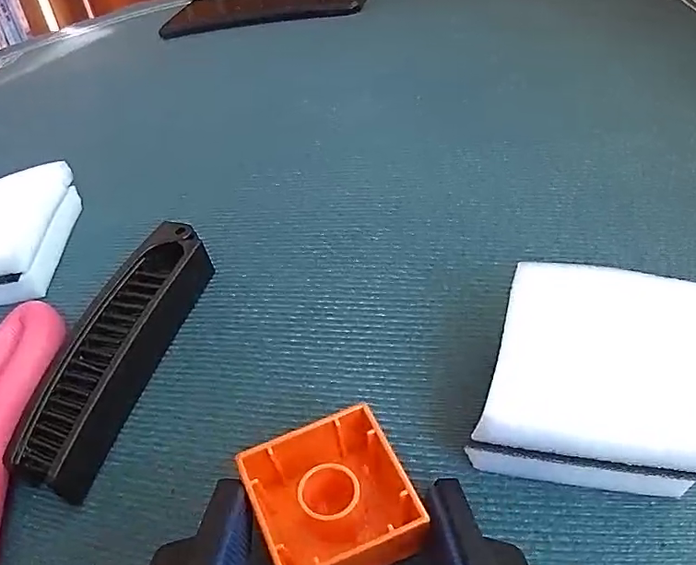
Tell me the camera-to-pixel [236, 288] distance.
18.9 cm.
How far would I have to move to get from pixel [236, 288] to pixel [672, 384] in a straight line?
13.7 cm.
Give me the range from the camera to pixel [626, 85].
25.6 cm.
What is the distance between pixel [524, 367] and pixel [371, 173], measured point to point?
12.7 cm.
